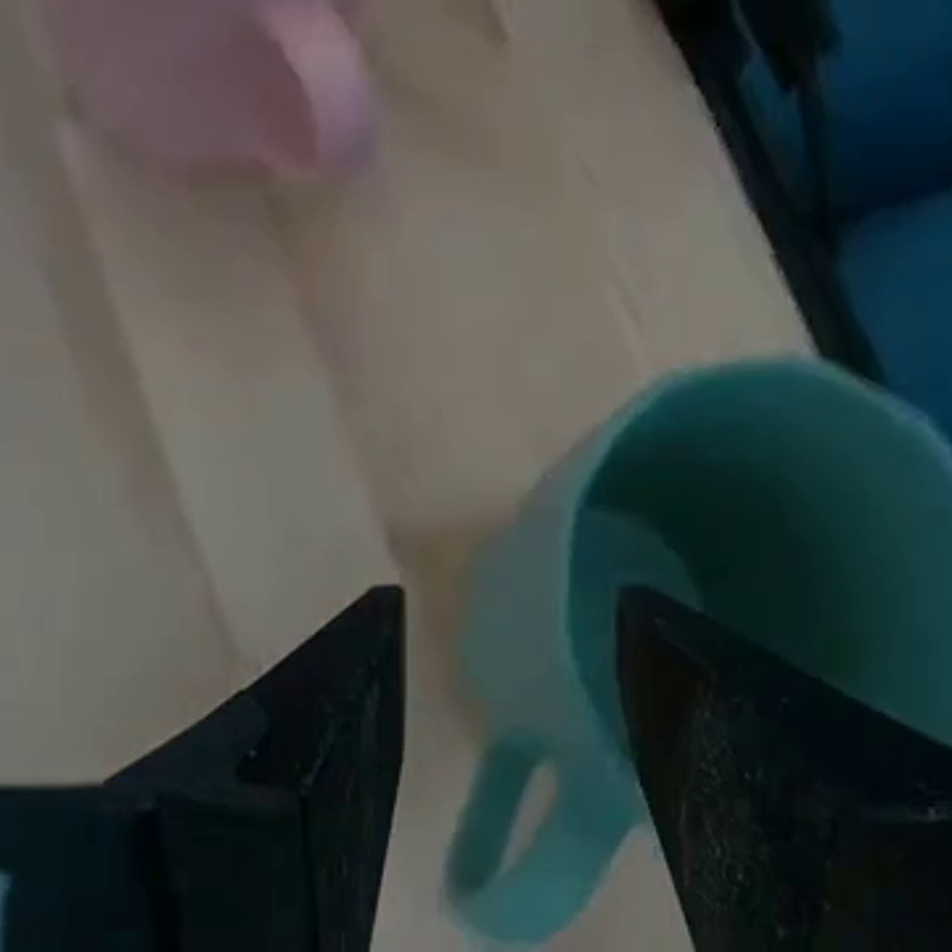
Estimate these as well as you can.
Question: If you packed items into a bag while scanning the picture left to right, would the handle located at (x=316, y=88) go in after the blue mug located at (x=768, y=498)?
Answer: No

Question: If the handle tows the blue mug located at (x=768, y=498) behind it, which way is the pair heading in the image, right or left?
Answer: Left

Question: Is the strip of image to the left of the pink mug located at (x=263, y=56) wider than the strip to its right?
Answer: No

Question: If the pink mug located at (x=263, y=56) were reflected across the gripper in the camera view, which side of the gripper would it end up on, right or left?
Answer: Right

